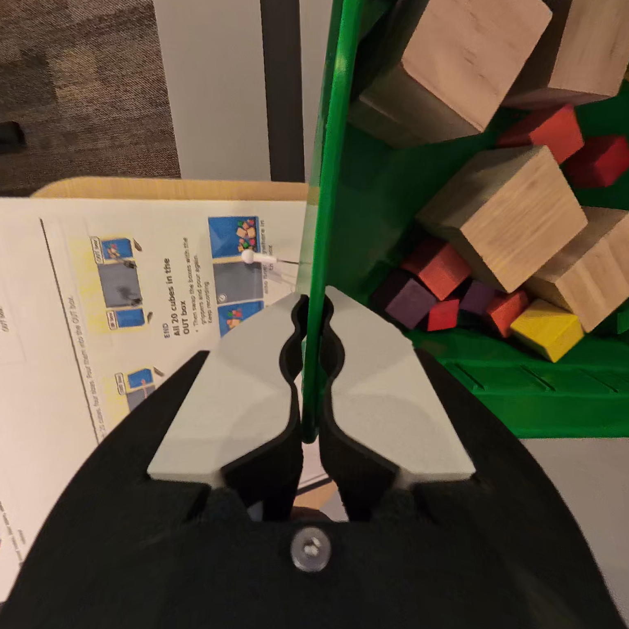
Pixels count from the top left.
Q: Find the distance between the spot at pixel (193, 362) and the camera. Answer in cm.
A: 8.9cm
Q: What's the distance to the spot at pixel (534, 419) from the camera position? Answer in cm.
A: 15.5cm
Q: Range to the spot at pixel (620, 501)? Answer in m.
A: 0.459m
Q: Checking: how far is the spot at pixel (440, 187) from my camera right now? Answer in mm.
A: 191mm
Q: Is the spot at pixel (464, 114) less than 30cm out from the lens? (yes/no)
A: yes
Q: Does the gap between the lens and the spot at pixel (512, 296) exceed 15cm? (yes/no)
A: yes
